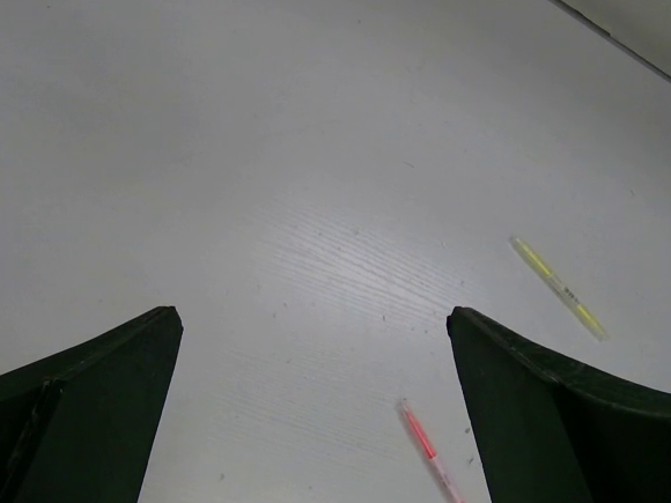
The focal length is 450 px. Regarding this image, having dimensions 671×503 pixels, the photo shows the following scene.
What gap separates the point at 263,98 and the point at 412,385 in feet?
0.925

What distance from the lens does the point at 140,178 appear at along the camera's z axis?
34.9 cm

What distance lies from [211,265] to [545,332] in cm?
33.2

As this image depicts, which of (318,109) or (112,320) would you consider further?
(318,109)

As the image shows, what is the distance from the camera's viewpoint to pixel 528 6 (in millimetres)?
524

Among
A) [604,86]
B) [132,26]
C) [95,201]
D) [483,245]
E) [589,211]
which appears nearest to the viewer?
[95,201]

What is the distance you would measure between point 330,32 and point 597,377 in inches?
16.36

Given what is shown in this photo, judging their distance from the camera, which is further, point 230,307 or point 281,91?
point 281,91

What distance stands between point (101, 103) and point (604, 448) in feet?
1.267

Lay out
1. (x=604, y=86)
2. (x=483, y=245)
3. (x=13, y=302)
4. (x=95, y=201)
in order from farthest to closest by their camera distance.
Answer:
(x=604, y=86), (x=483, y=245), (x=95, y=201), (x=13, y=302)

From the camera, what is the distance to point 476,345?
0.127m

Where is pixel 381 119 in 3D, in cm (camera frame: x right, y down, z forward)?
(4.3, -12.4, 43.1)

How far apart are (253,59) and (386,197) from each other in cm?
16.8

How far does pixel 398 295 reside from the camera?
1.330ft

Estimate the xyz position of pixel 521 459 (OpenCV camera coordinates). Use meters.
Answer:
(0.041, 0.046, 0.097)

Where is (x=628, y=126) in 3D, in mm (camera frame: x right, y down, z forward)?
(353, -150, 548)

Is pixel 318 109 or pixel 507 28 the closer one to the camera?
pixel 318 109

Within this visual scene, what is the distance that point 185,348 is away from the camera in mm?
338

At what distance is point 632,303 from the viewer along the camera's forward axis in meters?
0.500

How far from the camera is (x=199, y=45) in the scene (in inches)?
15.11

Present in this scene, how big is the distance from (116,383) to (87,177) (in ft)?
0.923

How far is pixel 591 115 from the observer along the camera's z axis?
1.736 feet

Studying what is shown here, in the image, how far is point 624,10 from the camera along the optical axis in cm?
55.7
